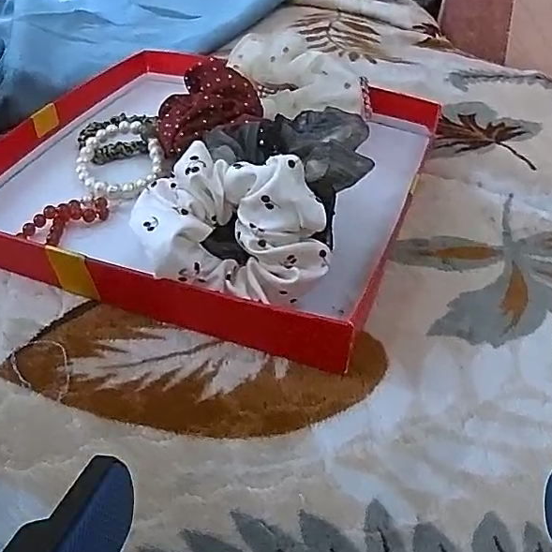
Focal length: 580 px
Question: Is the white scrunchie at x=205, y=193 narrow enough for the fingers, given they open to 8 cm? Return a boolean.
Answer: True

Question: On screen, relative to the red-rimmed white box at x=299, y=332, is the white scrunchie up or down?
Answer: Up

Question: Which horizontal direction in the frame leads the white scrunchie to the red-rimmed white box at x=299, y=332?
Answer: Right

